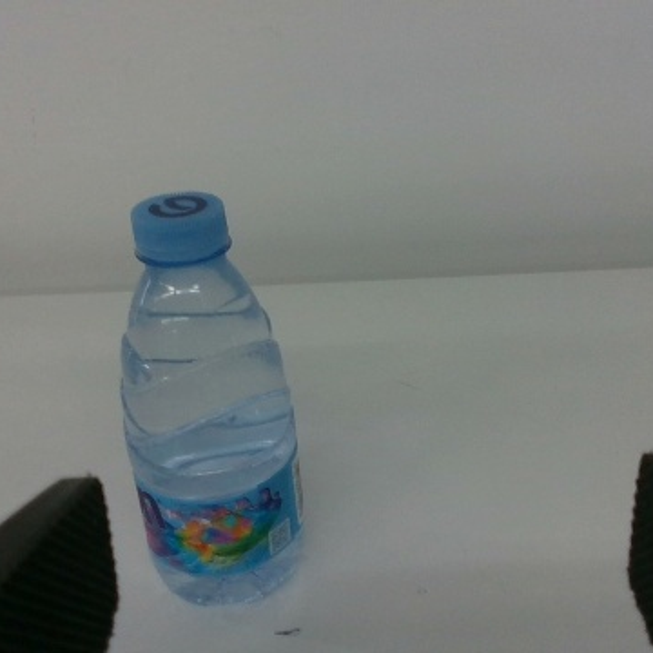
(1) would 10 in of forward travel leave the gripper short of the bottle
Return JSON.
Solution: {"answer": false}
(2) How far to the left or right of where the gripper is pointing is the bottle? I need it in inches. Return JSON. Positive means right.
Solution: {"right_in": -2.1}
